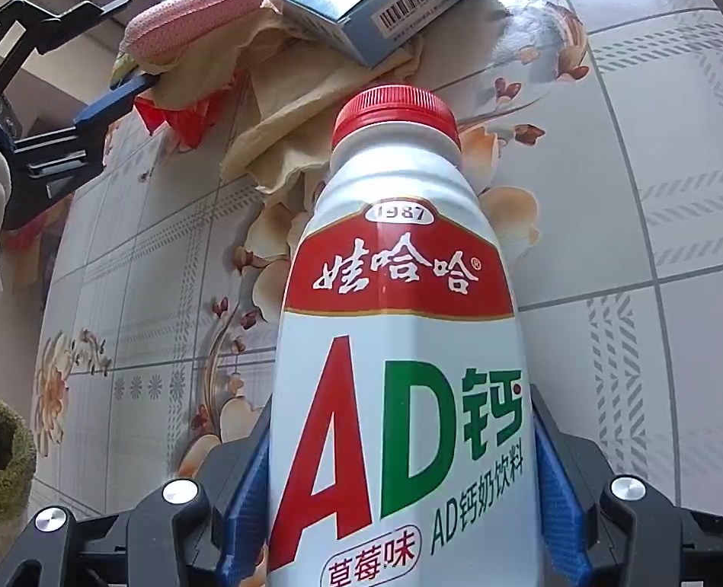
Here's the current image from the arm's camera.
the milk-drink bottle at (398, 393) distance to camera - 0.082m
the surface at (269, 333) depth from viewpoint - 0.189m
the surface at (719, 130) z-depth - 0.099m
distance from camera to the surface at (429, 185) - 0.105m
